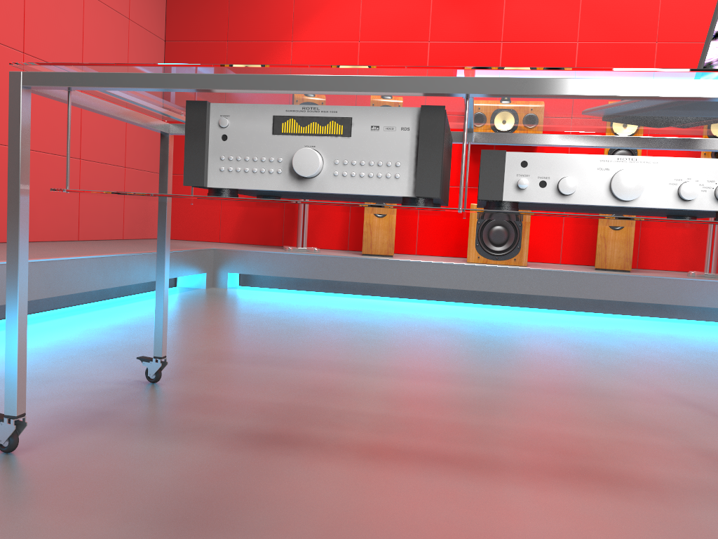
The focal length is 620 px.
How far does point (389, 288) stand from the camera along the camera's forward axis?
393 centimetres

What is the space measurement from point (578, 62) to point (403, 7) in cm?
127

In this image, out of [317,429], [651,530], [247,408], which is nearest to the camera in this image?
[651,530]

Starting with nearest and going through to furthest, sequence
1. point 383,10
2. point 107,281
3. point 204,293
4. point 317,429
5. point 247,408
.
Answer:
point 317,429 → point 247,408 → point 107,281 → point 204,293 → point 383,10

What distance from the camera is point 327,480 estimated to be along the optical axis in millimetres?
1084

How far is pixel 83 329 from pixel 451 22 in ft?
10.7

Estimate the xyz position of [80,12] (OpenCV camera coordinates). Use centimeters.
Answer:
(-167, -153, 372)

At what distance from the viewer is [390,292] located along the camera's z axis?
12.9ft

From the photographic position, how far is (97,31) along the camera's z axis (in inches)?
153

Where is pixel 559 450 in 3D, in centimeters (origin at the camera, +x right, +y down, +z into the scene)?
(42, 38, 130)

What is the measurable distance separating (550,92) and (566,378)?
4.16 feet

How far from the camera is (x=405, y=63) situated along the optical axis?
440 centimetres

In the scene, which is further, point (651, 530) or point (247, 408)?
point (247, 408)

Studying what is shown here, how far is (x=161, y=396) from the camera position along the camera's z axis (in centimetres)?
153

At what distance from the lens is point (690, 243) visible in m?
4.14

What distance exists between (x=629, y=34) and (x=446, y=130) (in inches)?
147

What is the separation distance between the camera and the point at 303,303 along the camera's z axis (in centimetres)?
340

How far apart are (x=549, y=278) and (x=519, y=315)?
33cm

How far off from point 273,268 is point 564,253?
6.54 feet

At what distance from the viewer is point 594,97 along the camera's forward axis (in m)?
0.91

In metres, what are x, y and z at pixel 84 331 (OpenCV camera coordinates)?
(-1.01, 0.23, 2.28)

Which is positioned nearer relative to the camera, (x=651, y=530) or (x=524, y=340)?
(x=651, y=530)

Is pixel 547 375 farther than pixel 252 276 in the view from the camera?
No
